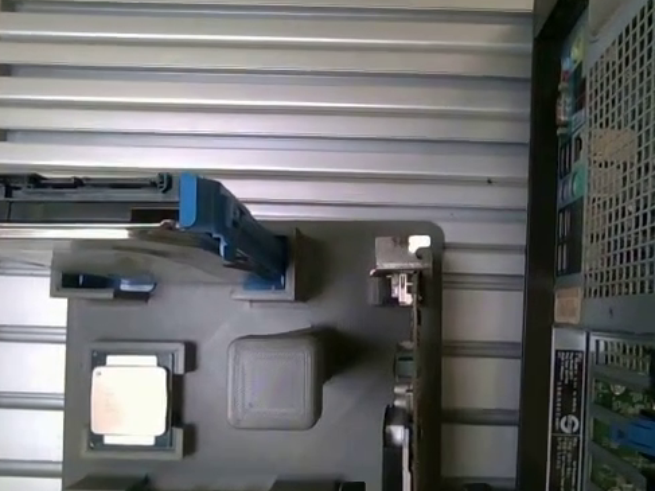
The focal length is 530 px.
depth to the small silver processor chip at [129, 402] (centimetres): 28.5
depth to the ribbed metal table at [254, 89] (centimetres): 31.5
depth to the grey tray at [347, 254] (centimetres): 30.4
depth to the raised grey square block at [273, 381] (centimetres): 16.2
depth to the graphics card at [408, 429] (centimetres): 22.6
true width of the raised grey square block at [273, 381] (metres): 0.030
